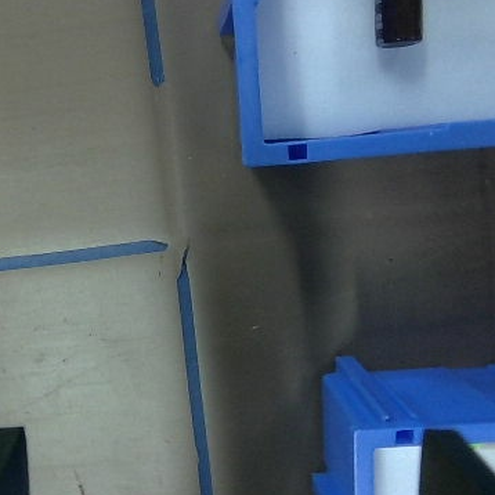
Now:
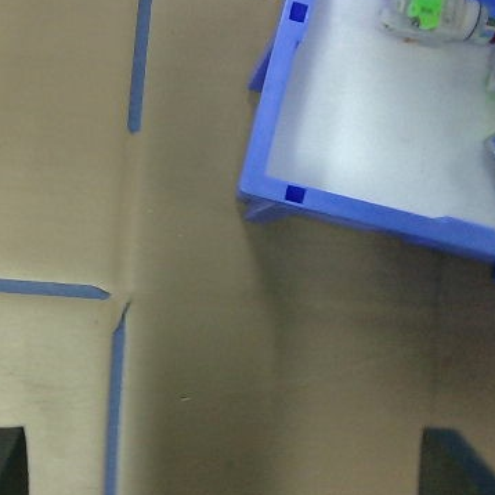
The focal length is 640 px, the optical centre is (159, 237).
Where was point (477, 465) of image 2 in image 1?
on the gripper
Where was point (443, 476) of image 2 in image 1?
on the gripper
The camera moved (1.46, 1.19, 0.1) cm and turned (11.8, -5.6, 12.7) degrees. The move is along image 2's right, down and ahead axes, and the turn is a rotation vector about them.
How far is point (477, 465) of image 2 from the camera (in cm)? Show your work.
Same point in image 1: it moves with the camera, so can't triangulate
Estimated depth ≈ 12.1 cm
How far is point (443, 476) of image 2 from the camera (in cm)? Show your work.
Same point in image 1: it moves with the camera, so can't triangulate
Estimated depth ≈ 12.7 cm
